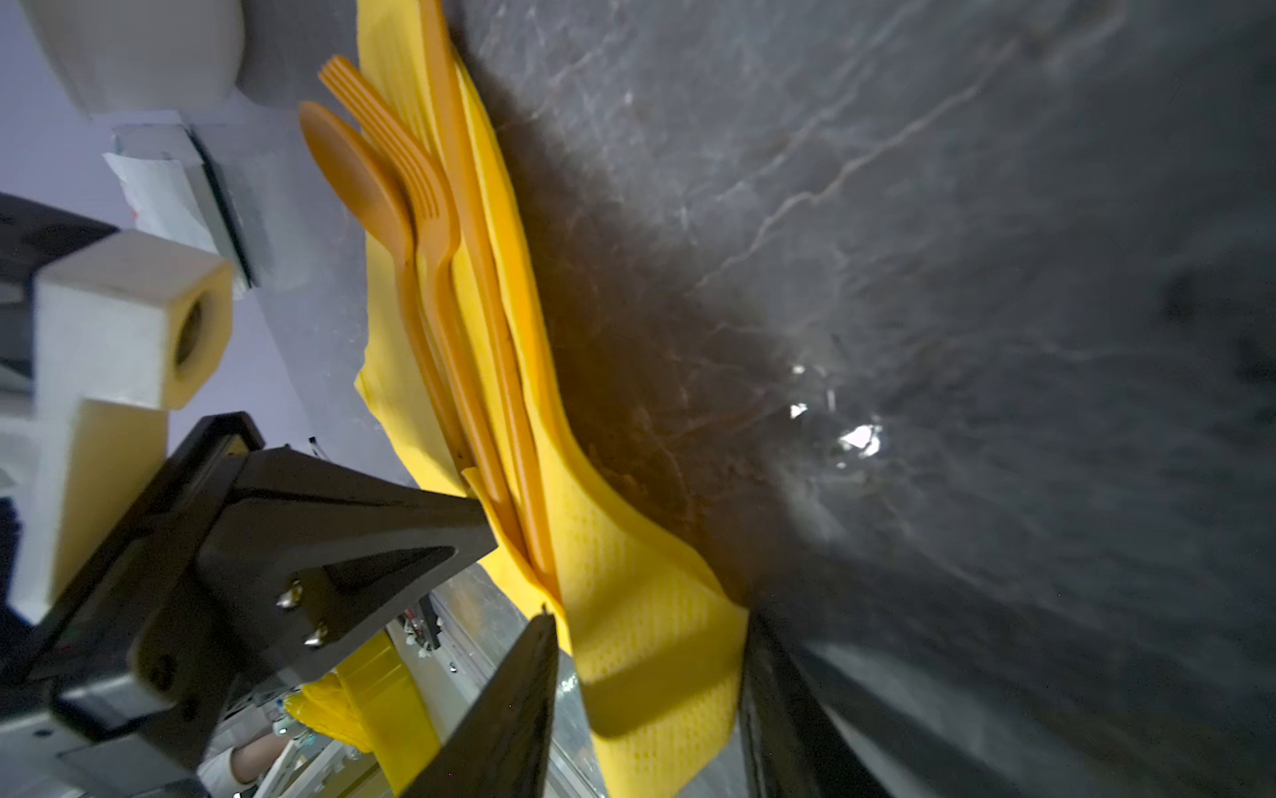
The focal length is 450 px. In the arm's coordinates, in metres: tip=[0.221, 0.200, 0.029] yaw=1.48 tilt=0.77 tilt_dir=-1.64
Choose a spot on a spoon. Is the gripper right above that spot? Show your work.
Spoon: at (352, 167)
Spot straight below the gripper: (640, 640)
Offset right in the image ≈ -0.122 m
Offset up in the image ≈ 0.080 m
Image right, in the arm's axes = (cos(yaw), sin(yaw)) = (cos(1.48), sin(1.48)) = (0.091, 0.996)
Image up, in the arm's axes = (-sin(yaw), cos(yaw)) = (-0.996, 0.091)
Move = offset right × image right + offset up × image up = -0.122 × (0.091, 0.996) + 0.080 × (-0.996, 0.091) = (-0.091, -0.114) m
New position = tip + move = (0.221, 0.200) + (-0.091, -0.114) = (0.130, 0.086) m
Distance to move = √((-0.091)² + (-0.114)²) = 0.146 m
Lined up (within 0.02 m)? 0.146 ≥ 0.02, so no
